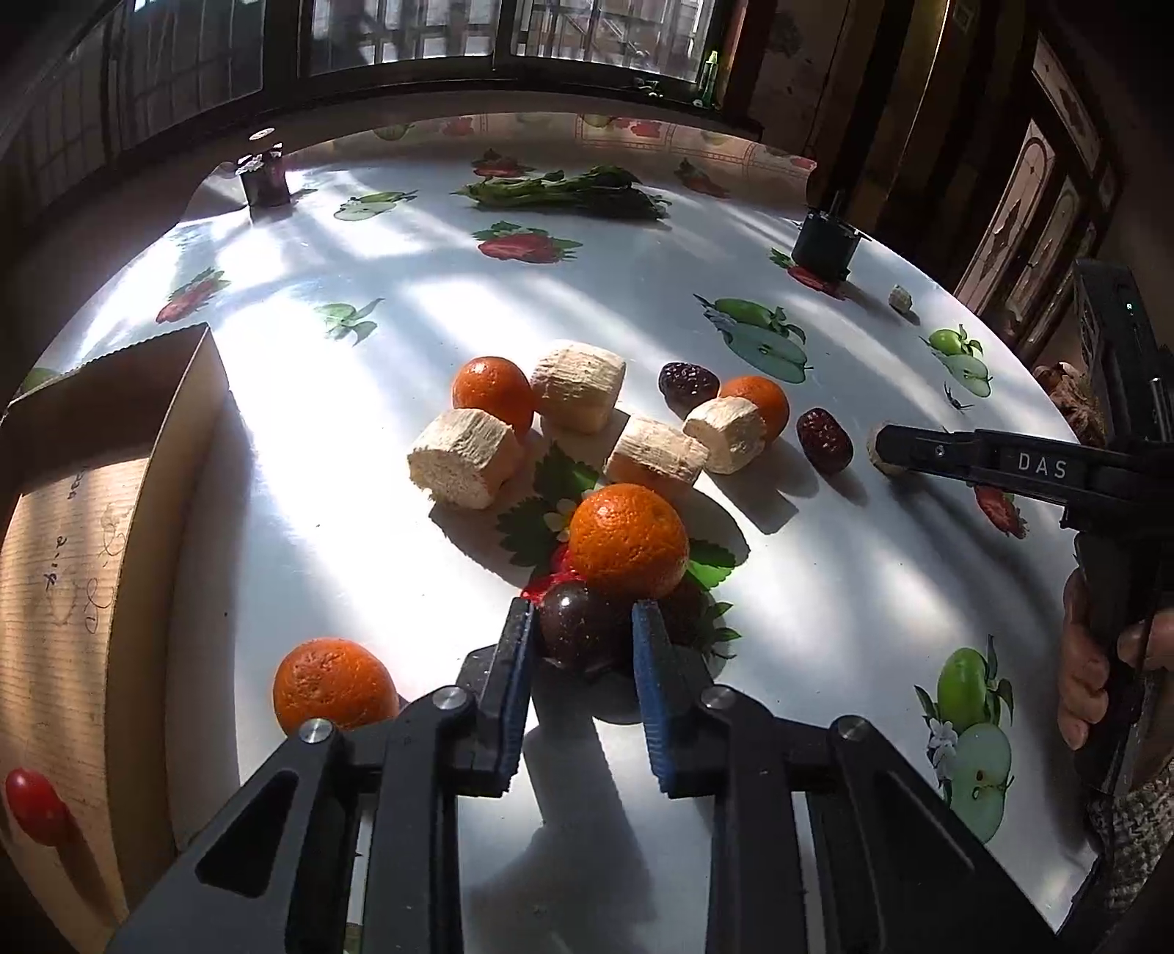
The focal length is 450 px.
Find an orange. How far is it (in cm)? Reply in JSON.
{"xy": [629, 541], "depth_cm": 11.9}
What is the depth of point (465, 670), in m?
0.09
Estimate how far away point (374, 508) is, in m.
0.14
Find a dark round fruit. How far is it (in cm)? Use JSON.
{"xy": [825, 442], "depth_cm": 17.9}
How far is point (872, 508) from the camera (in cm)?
17.9
